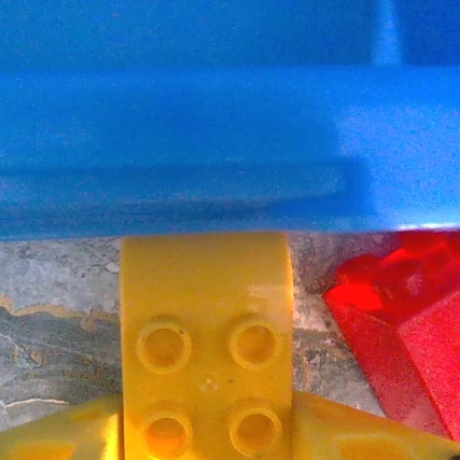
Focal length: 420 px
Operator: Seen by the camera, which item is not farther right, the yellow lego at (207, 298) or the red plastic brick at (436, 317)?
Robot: the yellow lego
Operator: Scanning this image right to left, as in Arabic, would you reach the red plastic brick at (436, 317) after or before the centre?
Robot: before
